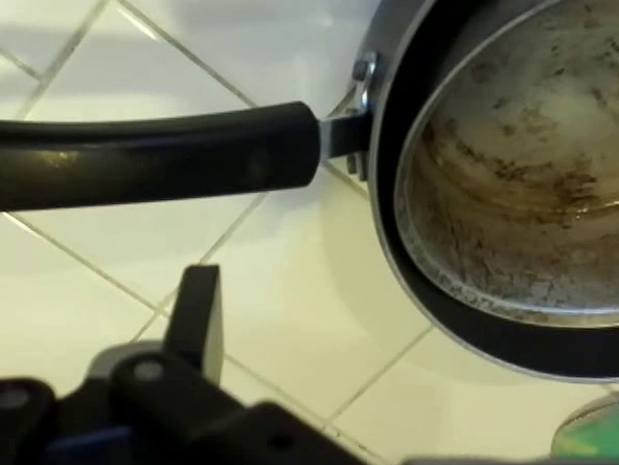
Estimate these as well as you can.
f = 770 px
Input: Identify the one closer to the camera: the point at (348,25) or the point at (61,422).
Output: point at (61,422)
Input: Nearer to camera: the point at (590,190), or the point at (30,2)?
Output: point at (30,2)
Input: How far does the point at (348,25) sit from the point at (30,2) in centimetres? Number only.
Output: 13.1
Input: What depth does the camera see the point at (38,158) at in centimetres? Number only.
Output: 22.4
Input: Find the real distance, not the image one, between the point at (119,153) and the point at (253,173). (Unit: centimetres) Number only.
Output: 4.3
